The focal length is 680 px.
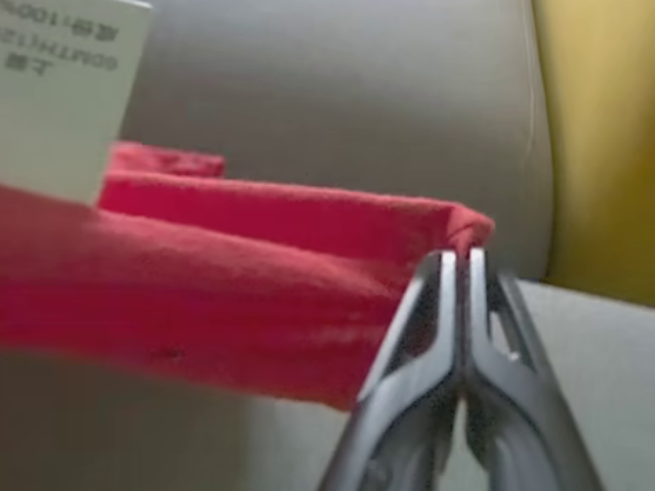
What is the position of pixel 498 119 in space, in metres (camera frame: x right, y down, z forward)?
(0.124, -0.091, 0.488)

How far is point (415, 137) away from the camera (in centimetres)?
47.2

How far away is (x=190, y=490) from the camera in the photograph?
228 mm

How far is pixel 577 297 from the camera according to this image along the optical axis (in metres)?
0.35

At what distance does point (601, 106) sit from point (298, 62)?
0.21m

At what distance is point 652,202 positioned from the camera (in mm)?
406

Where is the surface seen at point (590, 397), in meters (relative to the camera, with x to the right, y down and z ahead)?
(0.107, 0.063, 0.278)

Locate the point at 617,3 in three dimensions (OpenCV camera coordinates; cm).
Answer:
(20.5, -17.1, 45.1)

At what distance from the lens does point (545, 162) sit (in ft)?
1.61

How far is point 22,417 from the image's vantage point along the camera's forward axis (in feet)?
0.79

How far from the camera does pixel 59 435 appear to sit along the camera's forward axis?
0.776ft

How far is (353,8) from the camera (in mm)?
538

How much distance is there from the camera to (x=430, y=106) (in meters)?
0.48
